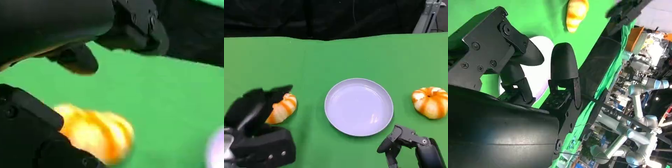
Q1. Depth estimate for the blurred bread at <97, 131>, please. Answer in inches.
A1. Roughly 9.5 inches.

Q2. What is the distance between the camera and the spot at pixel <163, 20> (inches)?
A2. Roughly 30.8 inches.

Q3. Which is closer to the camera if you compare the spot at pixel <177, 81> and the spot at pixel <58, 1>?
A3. The spot at pixel <58, 1>.

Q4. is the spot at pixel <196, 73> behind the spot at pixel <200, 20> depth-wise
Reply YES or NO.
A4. NO.

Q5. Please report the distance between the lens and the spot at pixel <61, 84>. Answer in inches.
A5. Roughly 16.1 inches.

